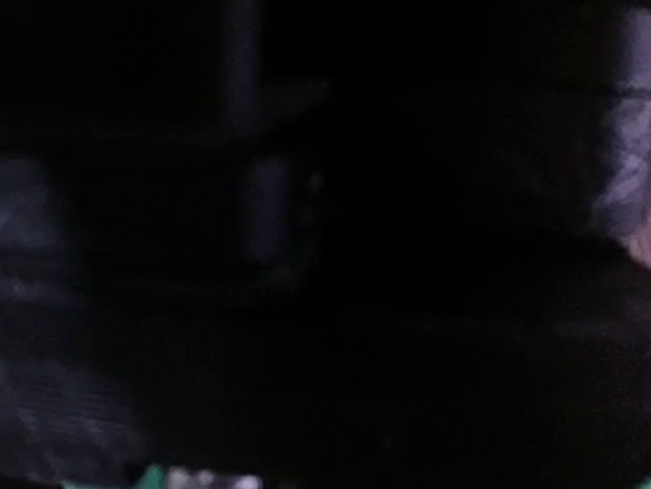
What's the depth of point column 0, row 136 in this frame in meters? A rough figure will do.
Answer: 0.03 m
Distance of point column 10, row 331 from camera < 0.06 m?
Options: Yes | No
Answer: Yes
Find the distance between point column 19, row 382 and the camera.
Options: 0.03 m | 0.02 m
Answer: 0.03 m
Where along the depth axis is point column 542, row 471, counting from the camera?
Options: 0.03 m | 0.07 m
Answer: 0.03 m
